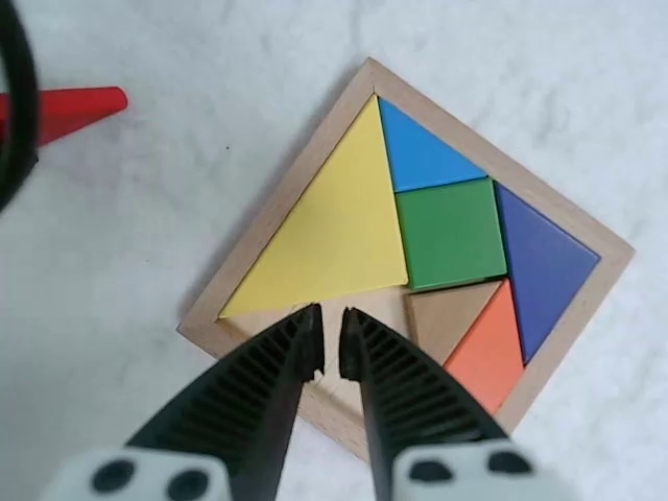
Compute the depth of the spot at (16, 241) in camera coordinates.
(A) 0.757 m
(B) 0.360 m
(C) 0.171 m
C
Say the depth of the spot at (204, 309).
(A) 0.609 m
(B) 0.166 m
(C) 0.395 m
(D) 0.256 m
B
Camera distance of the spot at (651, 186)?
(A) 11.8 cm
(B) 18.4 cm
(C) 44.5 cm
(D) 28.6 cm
B
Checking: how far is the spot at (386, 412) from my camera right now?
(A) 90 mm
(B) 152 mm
A
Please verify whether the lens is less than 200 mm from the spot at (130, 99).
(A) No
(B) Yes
B
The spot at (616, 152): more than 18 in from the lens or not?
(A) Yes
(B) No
B
